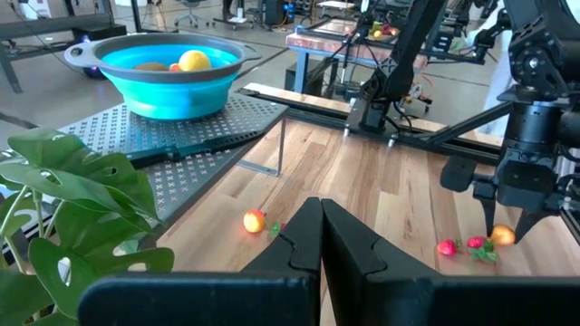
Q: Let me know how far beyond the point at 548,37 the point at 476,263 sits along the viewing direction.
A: 3.0 inches
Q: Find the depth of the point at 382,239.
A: 2.9 inches
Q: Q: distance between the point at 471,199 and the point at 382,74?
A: 12.1 inches
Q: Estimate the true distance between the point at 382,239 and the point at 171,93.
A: 13.5 inches
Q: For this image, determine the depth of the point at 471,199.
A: 21.3 inches
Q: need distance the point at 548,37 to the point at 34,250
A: 20.0 inches
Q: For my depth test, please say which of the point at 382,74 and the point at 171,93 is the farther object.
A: the point at 382,74
